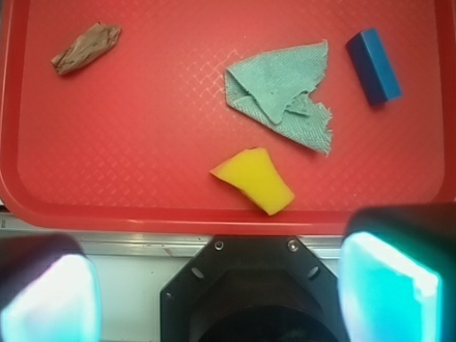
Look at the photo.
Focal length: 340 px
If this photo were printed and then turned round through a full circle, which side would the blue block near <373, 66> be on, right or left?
right
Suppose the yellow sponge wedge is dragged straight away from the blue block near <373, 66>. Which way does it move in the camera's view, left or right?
left
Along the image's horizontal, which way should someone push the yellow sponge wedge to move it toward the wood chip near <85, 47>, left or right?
left
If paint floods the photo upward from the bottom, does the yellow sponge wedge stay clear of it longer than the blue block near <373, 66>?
no
